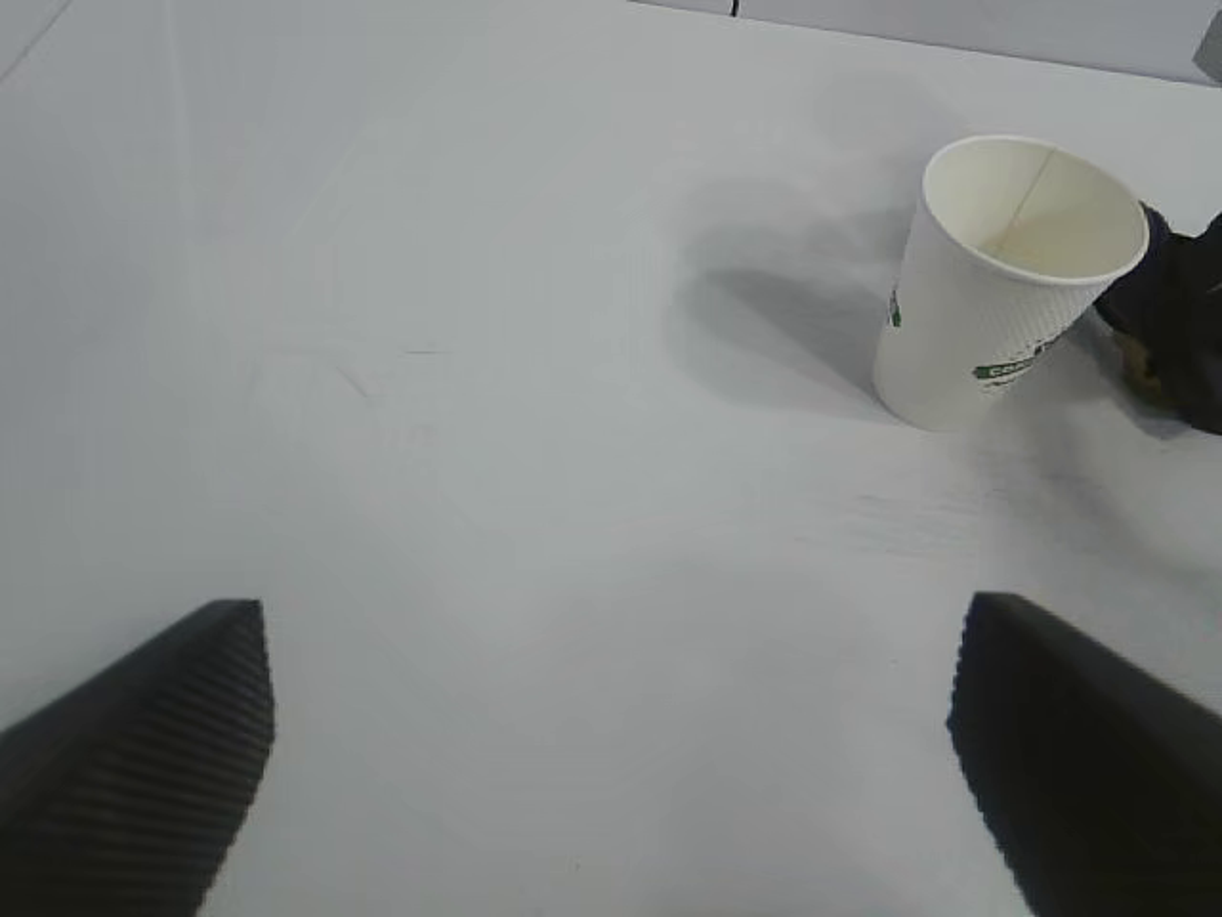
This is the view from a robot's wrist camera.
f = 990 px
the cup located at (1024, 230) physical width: 8.0 cm
